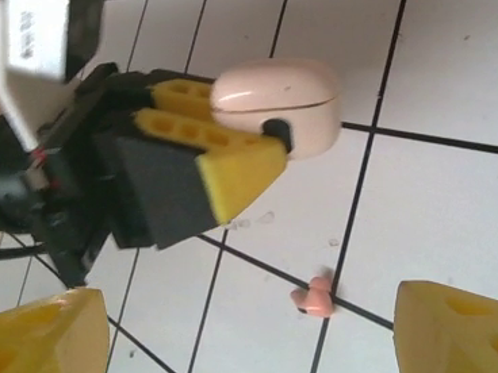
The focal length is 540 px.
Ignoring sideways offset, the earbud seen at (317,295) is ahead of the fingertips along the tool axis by 16 centimetres.
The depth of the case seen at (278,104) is 21 centimetres.
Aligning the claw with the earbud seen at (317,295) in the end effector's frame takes 4 centimetres right and 15 centimetres down.
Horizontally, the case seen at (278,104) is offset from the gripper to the right.
